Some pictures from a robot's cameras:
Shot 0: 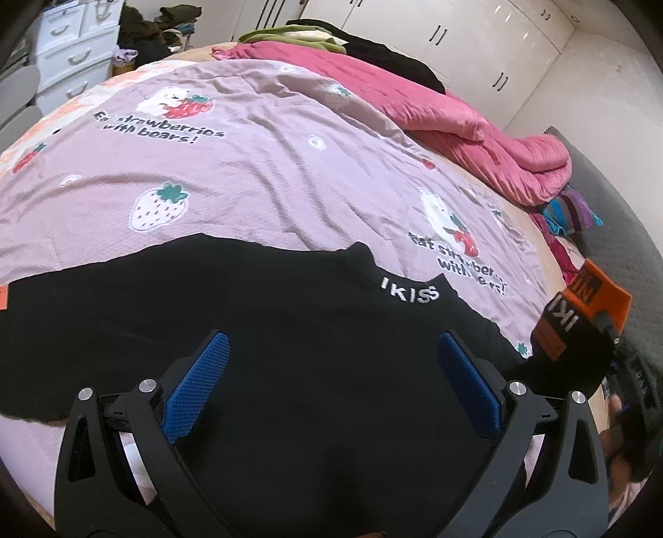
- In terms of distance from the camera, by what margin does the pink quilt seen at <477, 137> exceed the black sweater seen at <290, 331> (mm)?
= 587
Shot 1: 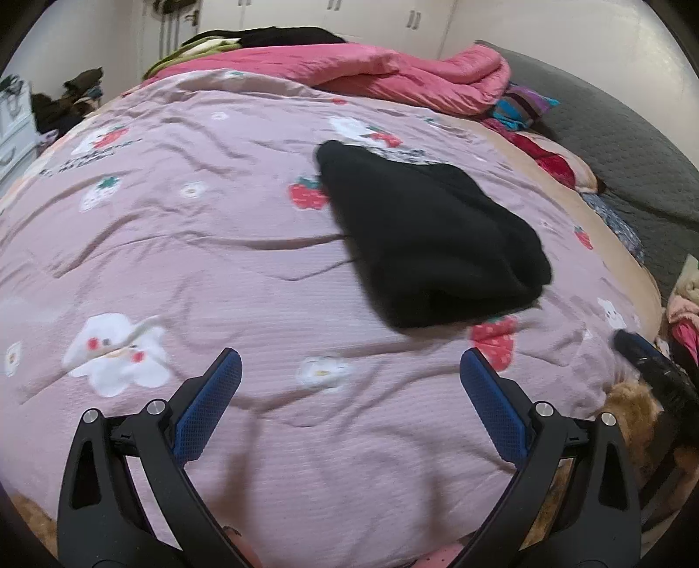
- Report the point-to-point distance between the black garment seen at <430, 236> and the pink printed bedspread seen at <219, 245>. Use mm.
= 181
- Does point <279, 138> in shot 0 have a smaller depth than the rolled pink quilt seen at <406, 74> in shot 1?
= Yes
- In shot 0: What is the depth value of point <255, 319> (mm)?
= 191
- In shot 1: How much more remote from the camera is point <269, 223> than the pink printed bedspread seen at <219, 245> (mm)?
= 34
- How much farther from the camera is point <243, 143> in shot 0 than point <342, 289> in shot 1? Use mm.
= 109
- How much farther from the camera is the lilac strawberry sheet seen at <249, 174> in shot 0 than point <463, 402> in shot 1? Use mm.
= 135
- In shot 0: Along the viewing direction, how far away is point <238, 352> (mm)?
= 168
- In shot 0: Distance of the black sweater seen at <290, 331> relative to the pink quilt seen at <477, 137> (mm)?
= 1003
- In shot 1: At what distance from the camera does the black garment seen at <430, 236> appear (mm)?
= 197
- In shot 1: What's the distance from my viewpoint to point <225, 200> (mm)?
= 265
